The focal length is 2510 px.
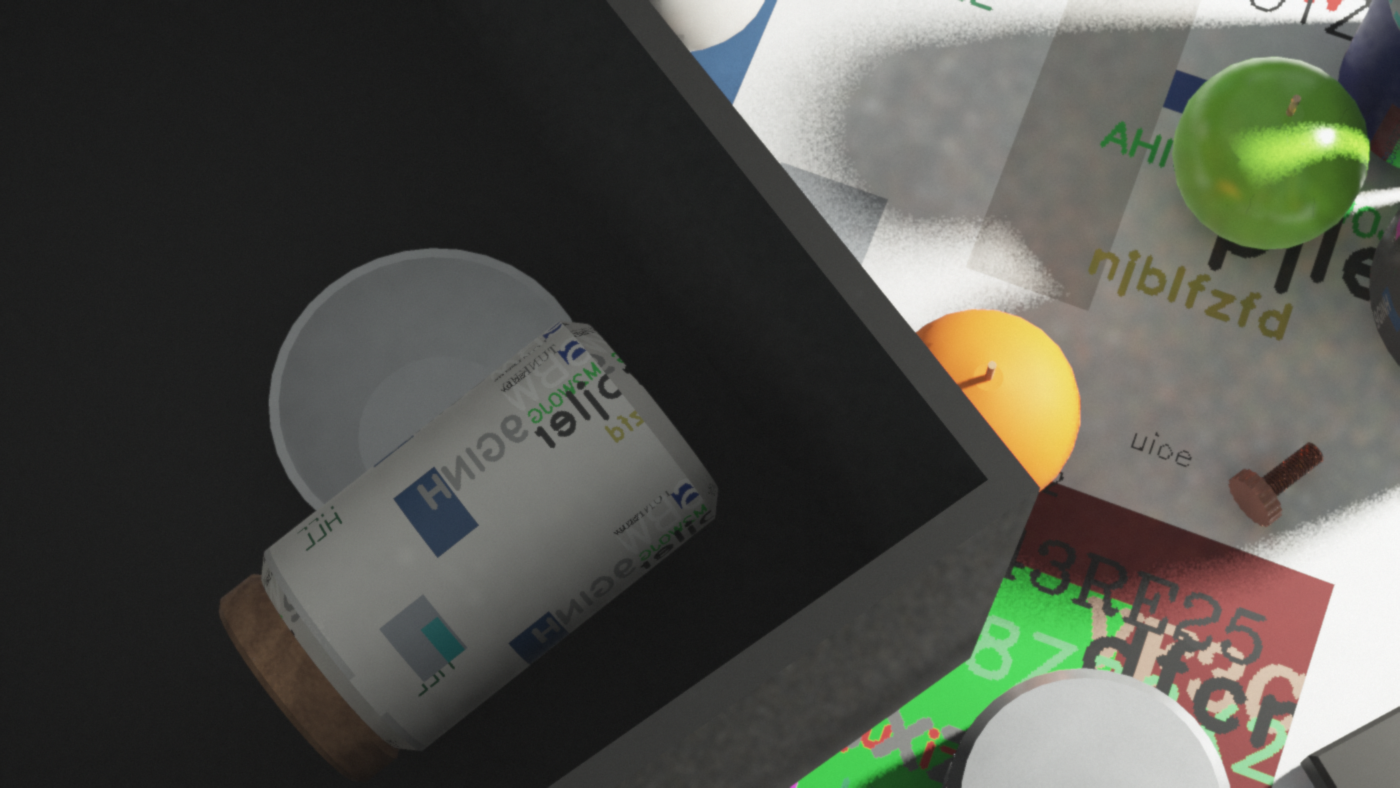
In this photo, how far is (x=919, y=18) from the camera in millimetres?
871

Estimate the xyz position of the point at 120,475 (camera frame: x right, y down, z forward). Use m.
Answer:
(-0.186, 0.026, 0.808)

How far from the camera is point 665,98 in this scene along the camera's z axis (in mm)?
686

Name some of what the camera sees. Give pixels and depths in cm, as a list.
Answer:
- bolt (1268, 487): 79.1 cm

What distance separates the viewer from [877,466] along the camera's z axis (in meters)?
0.717

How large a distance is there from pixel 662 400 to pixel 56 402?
19.7 cm

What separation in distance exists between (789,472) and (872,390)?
5.39 inches

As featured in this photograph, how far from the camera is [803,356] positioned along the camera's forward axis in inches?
28.23

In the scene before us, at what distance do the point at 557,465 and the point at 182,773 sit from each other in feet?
0.578

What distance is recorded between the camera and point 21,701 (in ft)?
2.566

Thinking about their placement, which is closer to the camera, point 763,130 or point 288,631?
point 288,631

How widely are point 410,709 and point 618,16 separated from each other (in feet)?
0.652

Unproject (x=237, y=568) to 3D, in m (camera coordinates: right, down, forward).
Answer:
(-0.147, 0.055, 0.798)

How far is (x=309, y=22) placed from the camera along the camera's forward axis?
0.866m

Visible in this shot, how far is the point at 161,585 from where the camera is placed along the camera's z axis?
2.610ft

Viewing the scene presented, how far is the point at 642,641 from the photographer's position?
0.789 metres

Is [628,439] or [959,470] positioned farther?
[628,439]
